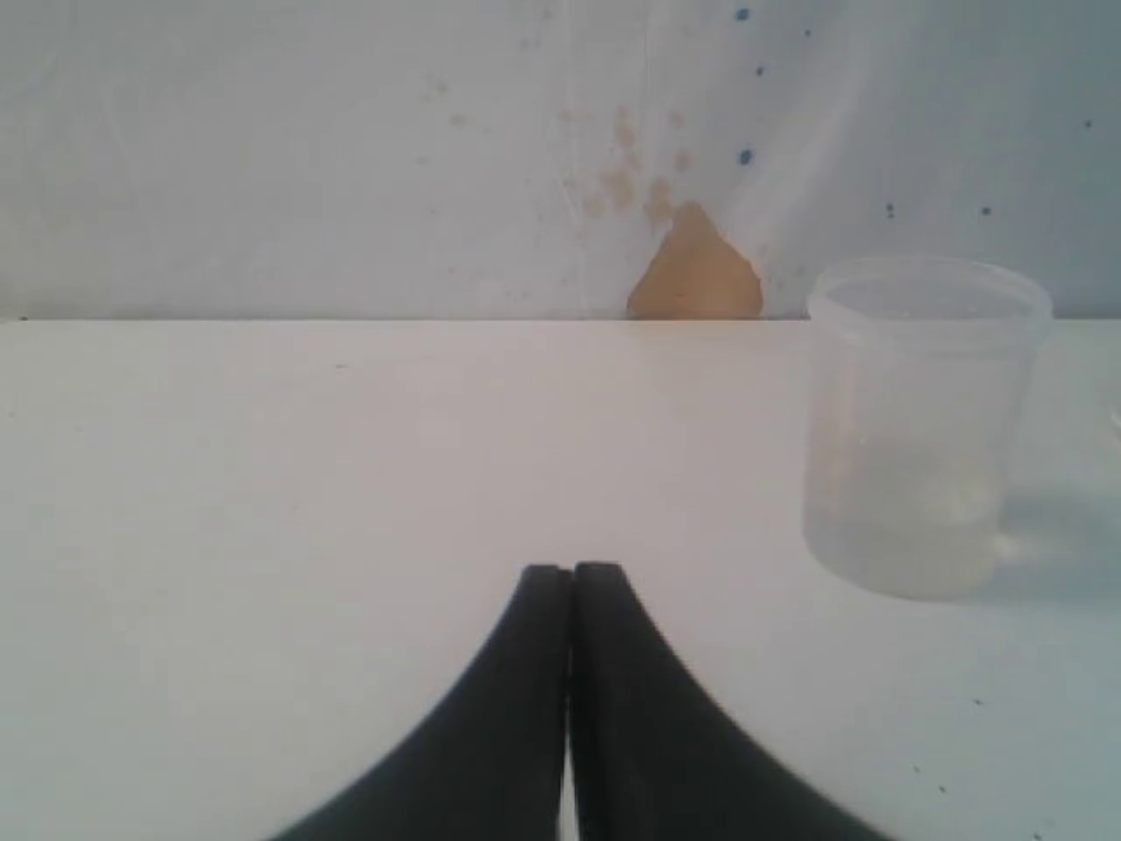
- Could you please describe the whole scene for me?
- A translucent, open-topped container stands on the right side of a mostly bare, pale surface, with part of another clear item just visible at the right edge. Behind it is a whitish backdrop with dark specks and a brownish-orange patch. The dark tips of the gripper reach in from the bottom centre.
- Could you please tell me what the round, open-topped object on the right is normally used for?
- It is normally used for holding liquids or small items.
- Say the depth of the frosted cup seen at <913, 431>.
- 14.5 inches.
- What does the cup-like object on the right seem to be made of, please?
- Translucent plastic.
